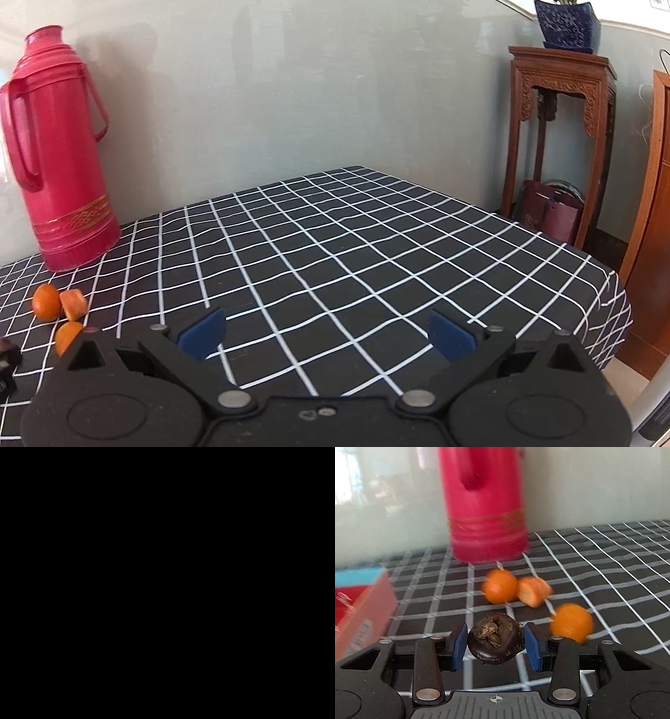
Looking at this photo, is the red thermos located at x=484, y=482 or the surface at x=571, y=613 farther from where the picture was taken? Comparing how far the red thermos located at x=484, y=482 and the surface at x=571, y=613 are from the camera, the farther is the red thermos located at x=484, y=482.
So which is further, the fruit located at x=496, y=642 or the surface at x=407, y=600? Between the fruit located at x=496, y=642 and the surface at x=407, y=600, the object deeper in the scene is the surface at x=407, y=600.
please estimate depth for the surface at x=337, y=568 The surface at x=337, y=568 is at a depth of 0.439 meters.
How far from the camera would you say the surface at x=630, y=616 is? In this image, the depth of the surface at x=630, y=616 is roughly 0.221 meters.
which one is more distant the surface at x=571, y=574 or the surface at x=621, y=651 Of the two, the surface at x=571, y=574 and the surface at x=621, y=651, the farther is the surface at x=571, y=574.
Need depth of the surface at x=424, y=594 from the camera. The surface at x=424, y=594 is at a depth of 0.310 meters.
